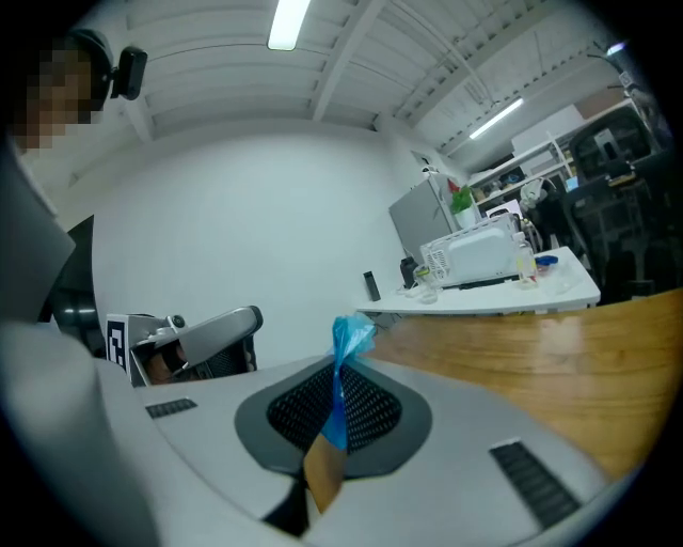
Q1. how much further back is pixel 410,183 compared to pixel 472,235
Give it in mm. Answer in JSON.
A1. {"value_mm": 1060}

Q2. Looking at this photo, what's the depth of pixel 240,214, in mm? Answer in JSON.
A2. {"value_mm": 923}

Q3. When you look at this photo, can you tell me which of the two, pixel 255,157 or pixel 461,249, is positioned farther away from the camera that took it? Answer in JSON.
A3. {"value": "pixel 255,157"}

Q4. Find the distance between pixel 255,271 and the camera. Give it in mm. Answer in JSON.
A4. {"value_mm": 911}

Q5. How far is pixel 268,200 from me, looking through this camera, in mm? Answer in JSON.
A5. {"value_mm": 1013}

